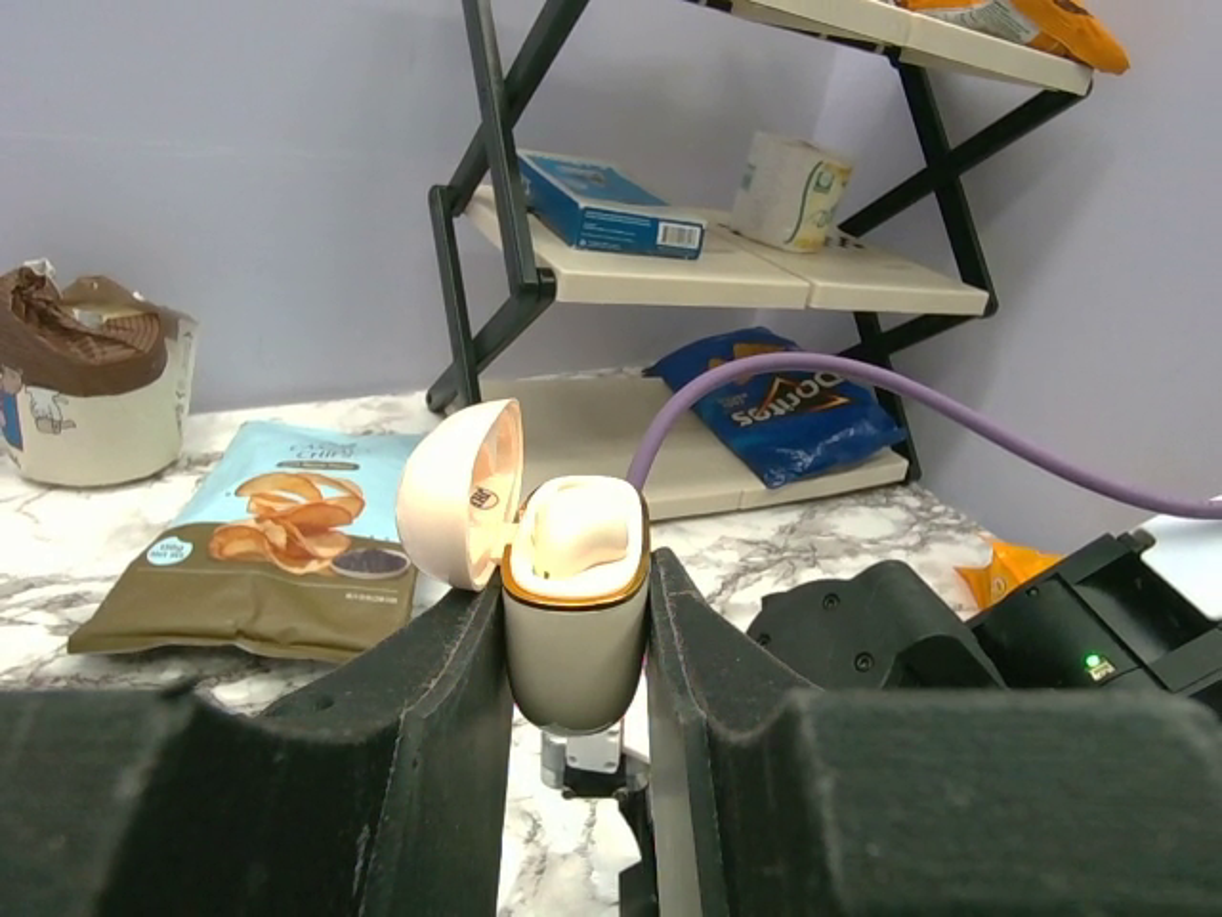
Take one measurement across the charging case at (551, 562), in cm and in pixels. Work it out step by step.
Actual size: about 5.2 cm
Edges: (446, 418), (638, 680)
Apparent size = sqrt((638 - 446)^2 + (680 - 418)^2) = 325 px
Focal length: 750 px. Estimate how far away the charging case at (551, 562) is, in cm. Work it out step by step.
Depth = focal length * actual size / apparent size = 750 * 5.2 / 325 = 12.0 cm
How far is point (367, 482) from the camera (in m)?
0.575
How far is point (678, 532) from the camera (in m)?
0.694
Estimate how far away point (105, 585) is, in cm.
50.2
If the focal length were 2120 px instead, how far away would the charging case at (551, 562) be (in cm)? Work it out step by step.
Depth = focal length * actual size / apparent size = 2120 * 5.2 / 325 = 33.9 cm
